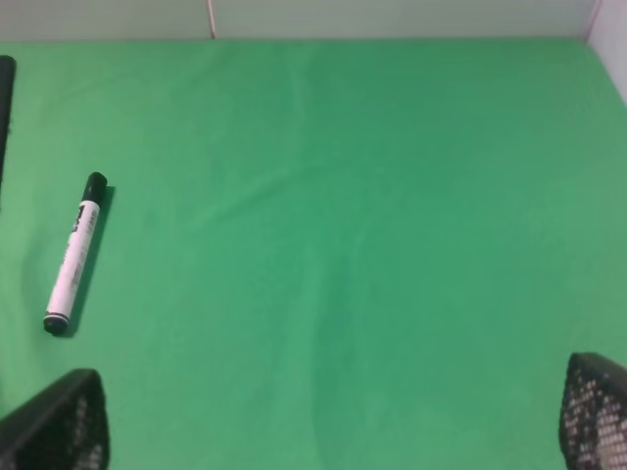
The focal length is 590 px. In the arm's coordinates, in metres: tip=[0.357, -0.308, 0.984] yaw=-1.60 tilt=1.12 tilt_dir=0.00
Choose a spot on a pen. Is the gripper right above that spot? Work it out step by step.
Pen: at (75, 253)
Where the gripper would land: below the picture
Gap right in the picture: about -0.190 m
Gap up in the picture: about 0.228 m
Picture right, in the arm's axes = (cos(yaw), sin(yaw)) = (cos(-1.60), sin(-1.60)) = (-0.029, -1.000)
Picture up, in the arm's axes = (-sin(yaw), cos(yaw)) = (1.000, -0.029)
Move = gap right * picture right + gap up * picture up = -0.190 * (-0.029, -1.000) + 0.228 * (1.000, -0.029) = (0.234, 0.183) m
Target = tip + move = (0.357, -0.308) + (0.234, 0.183) = (0.591, -0.125) m
Length of the move = sqrt(0.234^2 + 0.183^2) = 0.297 m
Lined up (within 0.02 m)? 0.297 >= 0.02, so no
